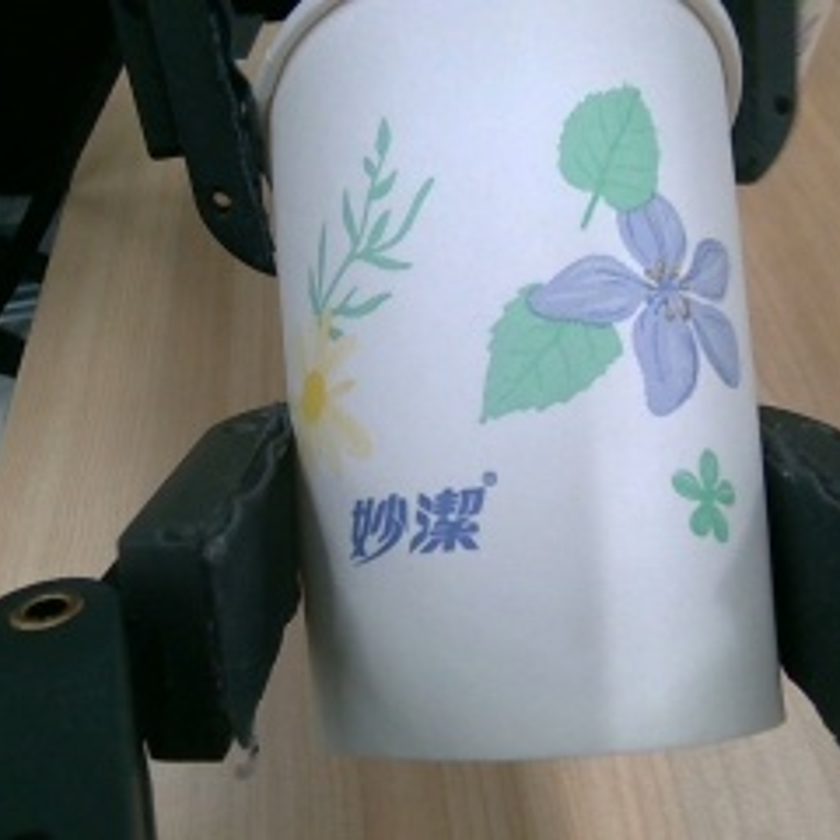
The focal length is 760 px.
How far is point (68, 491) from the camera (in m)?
0.24
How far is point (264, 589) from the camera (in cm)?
7.6
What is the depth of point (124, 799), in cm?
4.7
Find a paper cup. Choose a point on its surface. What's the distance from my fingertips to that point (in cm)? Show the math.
Where the fingertips would meet: at (513, 463), depth: about 11.2 cm
Paper cup: at (540, 621), depth: about 7.0 cm
Forward = object depth - fingertip depth = 7.0 - 11.2 = -4.2 cm
Right of the fingertips: about -0.1 cm
Down from the fingertips: about 1.2 cm
Total distance = sqrt(forward^2 + right^2 + down^2) = sqrt((-4.2)^2 + (-0.1)^2 + 1.2^2) = 4.4 cm
